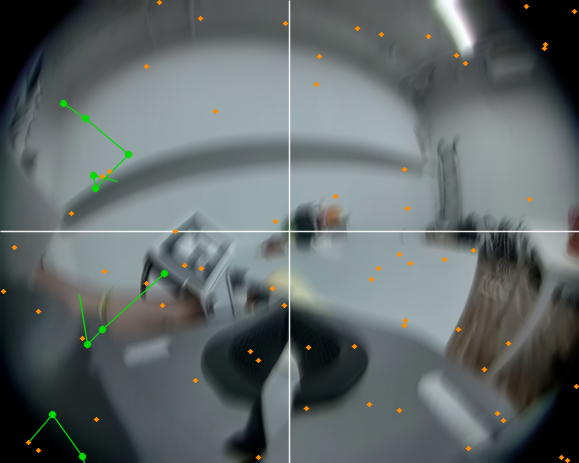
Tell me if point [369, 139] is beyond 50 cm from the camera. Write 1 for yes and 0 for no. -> 1
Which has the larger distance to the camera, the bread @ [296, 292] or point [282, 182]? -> point [282, 182]
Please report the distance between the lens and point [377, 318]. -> approximately 22 cm
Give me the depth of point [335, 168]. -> approximately 114 cm
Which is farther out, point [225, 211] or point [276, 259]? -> point [225, 211]
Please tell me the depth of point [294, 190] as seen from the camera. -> approximately 104 cm
